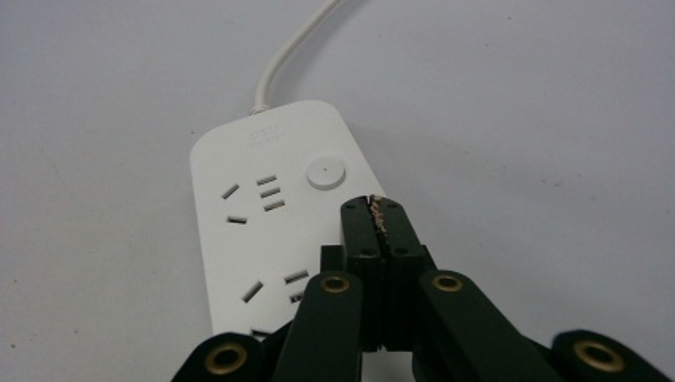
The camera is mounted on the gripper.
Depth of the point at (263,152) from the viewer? About 142mm.
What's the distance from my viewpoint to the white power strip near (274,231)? About 121mm.
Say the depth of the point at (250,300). About 108mm.
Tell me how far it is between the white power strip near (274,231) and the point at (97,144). About 146mm.
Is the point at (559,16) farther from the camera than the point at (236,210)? Yes.
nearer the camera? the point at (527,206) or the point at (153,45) The point at (527,206).
